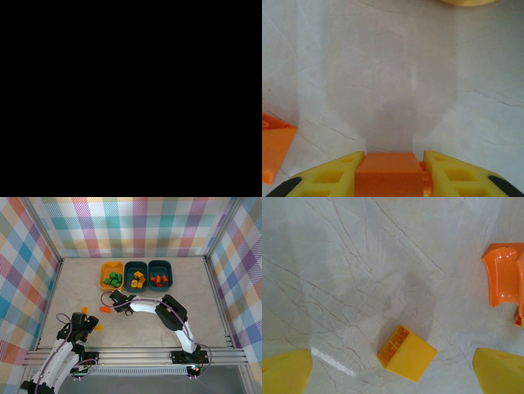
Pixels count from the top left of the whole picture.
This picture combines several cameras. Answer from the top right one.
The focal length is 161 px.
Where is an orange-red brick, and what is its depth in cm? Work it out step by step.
Location: (387, 166)
Edge pixels: (355, 174), (423, 174)
Size in pixels = 423 − 355 = 68 px
Physical size ≈ 2.9 cm
Depth = focal length × physical size / size in pixels = 161 × 2.9 / 68 = 6.9 cm
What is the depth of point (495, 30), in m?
0.109
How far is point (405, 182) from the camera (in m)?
0.066
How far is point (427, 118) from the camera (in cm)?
10.3
